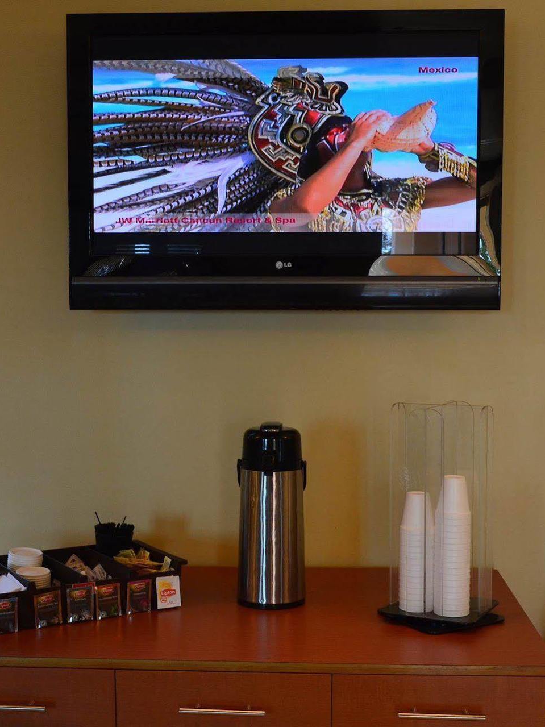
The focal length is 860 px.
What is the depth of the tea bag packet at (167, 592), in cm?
189.3
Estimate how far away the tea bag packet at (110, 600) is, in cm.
184.2
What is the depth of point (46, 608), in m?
1.779
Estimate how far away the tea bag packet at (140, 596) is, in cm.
187.0
